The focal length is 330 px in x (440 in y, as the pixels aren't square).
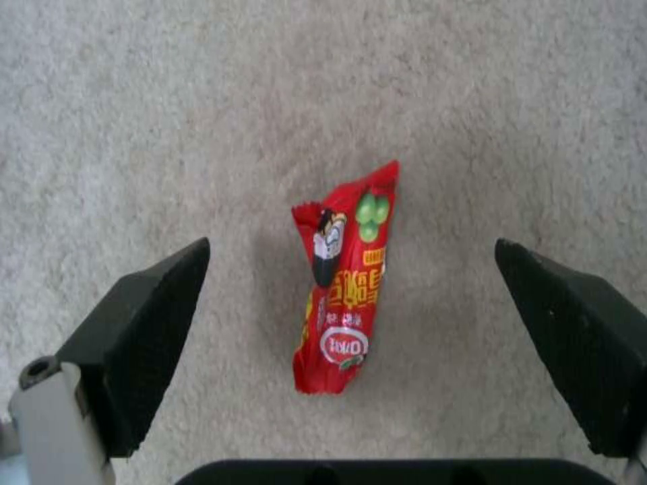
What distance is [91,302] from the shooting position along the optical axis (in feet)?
0.50

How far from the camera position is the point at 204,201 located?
0.479ft

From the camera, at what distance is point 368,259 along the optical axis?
0.13 meters

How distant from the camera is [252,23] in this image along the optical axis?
145 millimetres

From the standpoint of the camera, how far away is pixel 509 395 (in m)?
0.13

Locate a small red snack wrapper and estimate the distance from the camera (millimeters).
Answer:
(343, 287), 131 millimeters

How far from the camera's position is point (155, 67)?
151 millimetres

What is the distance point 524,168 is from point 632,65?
5.0 cm

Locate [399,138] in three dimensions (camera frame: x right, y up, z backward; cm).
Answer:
(3.2, 3.3, -13.6)

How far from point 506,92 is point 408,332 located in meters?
0.08

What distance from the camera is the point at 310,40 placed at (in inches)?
5.58

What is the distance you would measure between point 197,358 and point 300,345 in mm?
48

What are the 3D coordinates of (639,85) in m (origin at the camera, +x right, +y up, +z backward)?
(0.124, 0.046, -0.124)

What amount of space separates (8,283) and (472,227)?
0.22 meters

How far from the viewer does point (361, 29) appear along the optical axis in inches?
5.47
